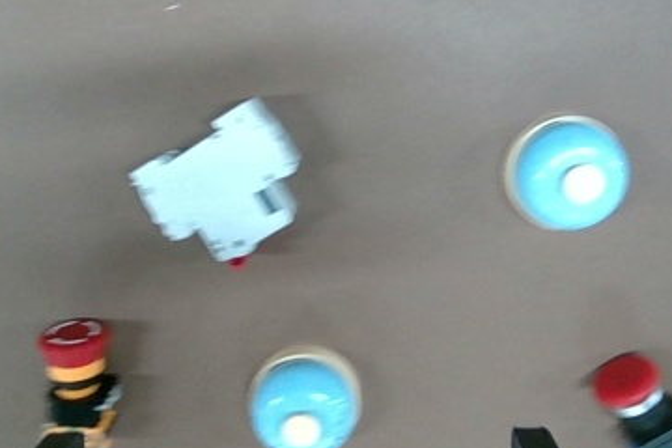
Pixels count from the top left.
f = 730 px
The red-topped button seen at (630, 378) measures 0.04 meters across.
Looking through the camera, the red-topped button seen at (630, 378) is about 0.41 meters away.
